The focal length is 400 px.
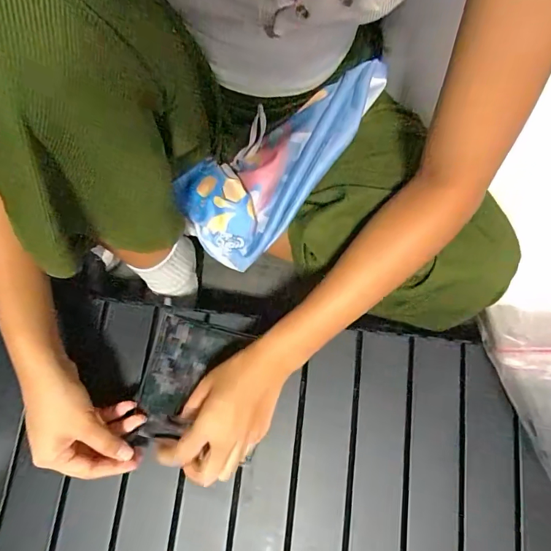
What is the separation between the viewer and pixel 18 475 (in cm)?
41.7

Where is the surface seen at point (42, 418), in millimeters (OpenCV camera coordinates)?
(-197, 121, 340)

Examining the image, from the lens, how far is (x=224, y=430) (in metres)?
0.35

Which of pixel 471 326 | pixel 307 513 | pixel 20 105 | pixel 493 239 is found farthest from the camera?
pixel 471 326

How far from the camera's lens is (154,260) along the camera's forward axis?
0.44 meters

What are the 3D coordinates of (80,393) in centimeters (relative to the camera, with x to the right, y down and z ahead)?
(-17.3, 10.4, 35.6)

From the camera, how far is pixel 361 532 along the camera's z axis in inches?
16.28

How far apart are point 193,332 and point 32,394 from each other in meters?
0.16

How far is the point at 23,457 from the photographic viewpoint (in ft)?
1.39

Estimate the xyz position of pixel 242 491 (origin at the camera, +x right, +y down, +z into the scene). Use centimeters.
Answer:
(-3.4, 22.4, 41.6)

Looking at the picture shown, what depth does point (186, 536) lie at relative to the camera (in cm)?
40.8

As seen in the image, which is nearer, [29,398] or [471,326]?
[29,398]

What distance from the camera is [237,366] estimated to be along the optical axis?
14.50 inches

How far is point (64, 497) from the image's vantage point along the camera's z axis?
1.359 ft

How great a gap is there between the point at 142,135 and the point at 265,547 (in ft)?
1.31

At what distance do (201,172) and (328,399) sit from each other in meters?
0.31

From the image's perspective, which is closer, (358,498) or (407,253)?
(407,253)

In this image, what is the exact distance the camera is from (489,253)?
0.38 metres

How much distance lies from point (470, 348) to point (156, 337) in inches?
13.90

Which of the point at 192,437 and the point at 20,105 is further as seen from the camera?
the point at 192,437

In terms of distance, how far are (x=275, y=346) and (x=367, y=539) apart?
0.746ft

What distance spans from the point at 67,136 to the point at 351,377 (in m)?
0.35

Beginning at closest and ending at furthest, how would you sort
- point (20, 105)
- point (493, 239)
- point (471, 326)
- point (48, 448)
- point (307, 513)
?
point (20, 105), point (48, 448), point (493, 239), point (307, 513), point (471, 326)
